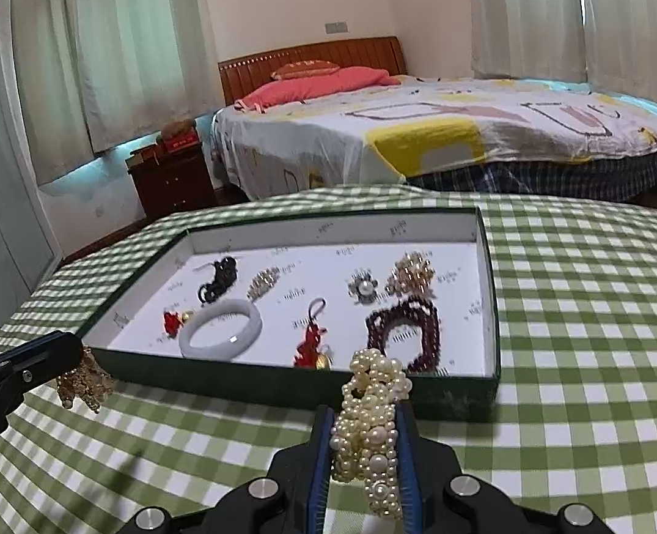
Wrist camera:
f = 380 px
<question>how far away is the spot at (75,224) from the camera in this shot
I need it in meters.</question>
<answer>2.188m</answer>
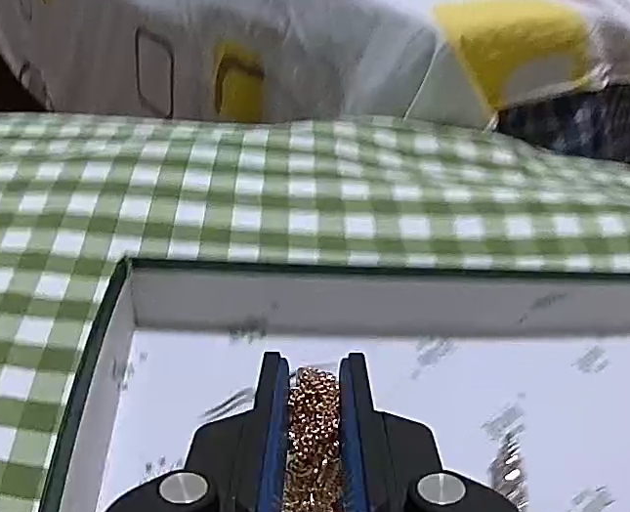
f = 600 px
<question>how far away is the spot at (234,118) from the camera in this shot
I need it in meters.</question>
<answer>0.612m</answer>
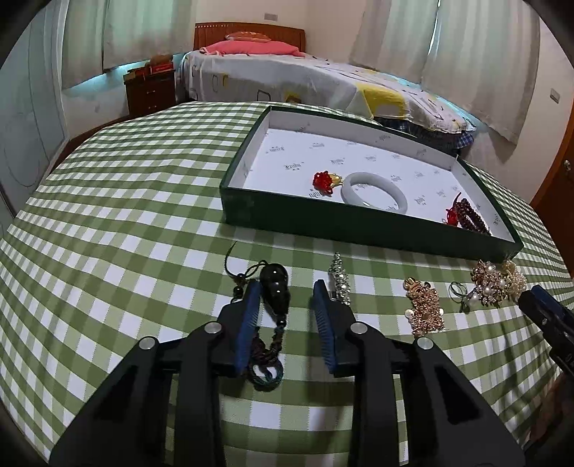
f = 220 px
<question>how far away is the spot at (114,163) from the camera in this shot
I need it in meters.</question>
<answer>0.213m</answer>
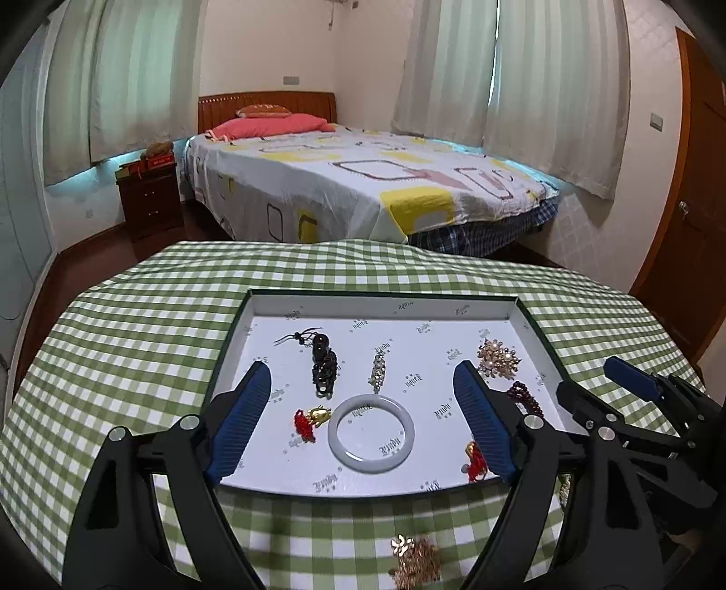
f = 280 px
<question>how far away is the spot at (407,96) from the camera in this shot
I need it in meters.</question>
<answer>1.726m</answer>
